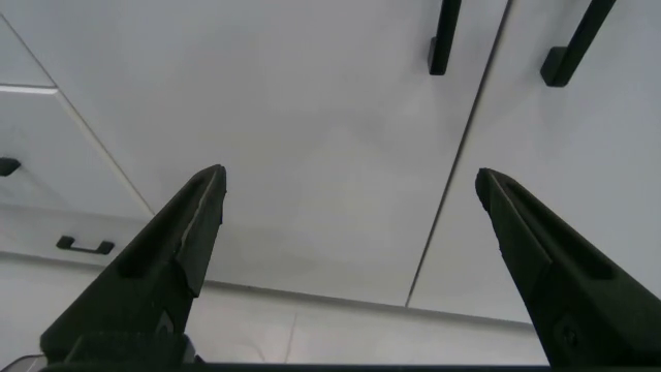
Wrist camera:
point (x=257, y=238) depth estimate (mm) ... 495
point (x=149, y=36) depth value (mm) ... 281
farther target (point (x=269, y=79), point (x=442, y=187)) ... point (x=442, y=187)
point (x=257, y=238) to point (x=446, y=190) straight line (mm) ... 279
